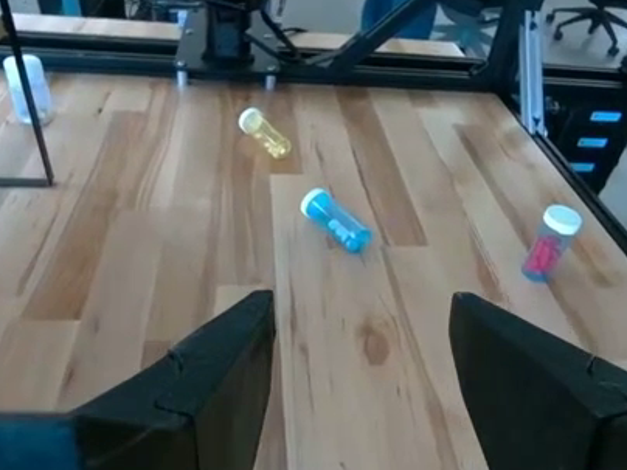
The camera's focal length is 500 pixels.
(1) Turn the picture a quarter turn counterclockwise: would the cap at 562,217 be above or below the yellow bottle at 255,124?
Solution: above
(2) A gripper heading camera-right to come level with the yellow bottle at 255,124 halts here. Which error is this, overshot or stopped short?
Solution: overshot
